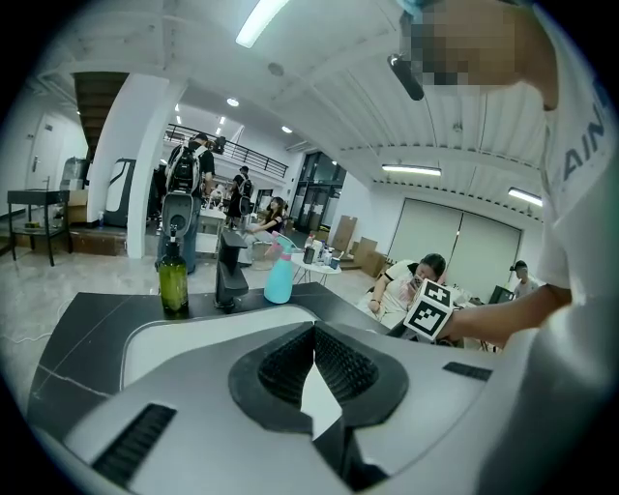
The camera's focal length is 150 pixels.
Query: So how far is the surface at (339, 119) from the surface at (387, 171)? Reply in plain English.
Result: The real-world distance between the surface at (339, 119) and the surface at (387, 171) is approximately 2.07 m.
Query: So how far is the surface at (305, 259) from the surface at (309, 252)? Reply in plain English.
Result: The real-world distance between the surface at (305, 259) and the surface at (309, 252) is approximately 0.07 m.
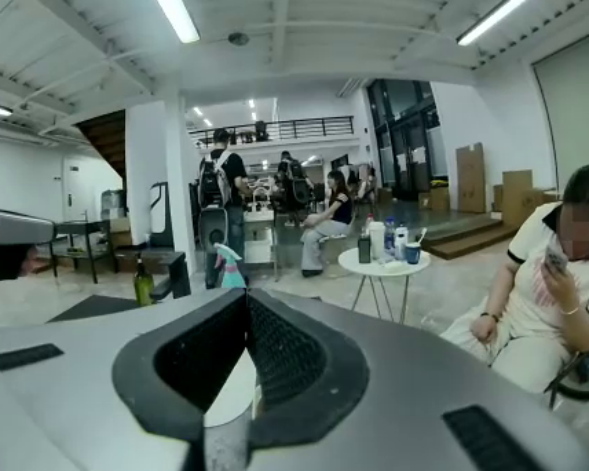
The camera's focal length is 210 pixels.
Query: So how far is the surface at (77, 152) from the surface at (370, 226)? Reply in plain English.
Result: The real-world distance between the surface at (77, 152) and the surface at (370, 226) is approximately 6.49 m.
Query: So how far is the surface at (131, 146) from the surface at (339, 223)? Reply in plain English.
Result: The real-world distance between the surface at (131, 146) and the surface at (339, 223) is approximately 3.25 m.
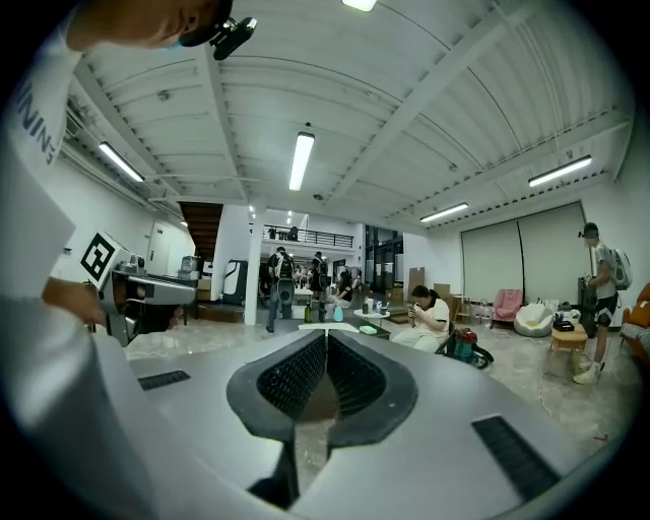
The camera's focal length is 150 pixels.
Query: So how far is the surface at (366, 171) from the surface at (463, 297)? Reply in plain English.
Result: The real-world distance between the surface at (366, 171) and the surface at (463, 297) is approximately 4.39 m.
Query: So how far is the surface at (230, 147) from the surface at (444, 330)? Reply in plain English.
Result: The real-world distance between the surface at (230, 147) and the surface at (444, 330) is approximately 3.45 m.
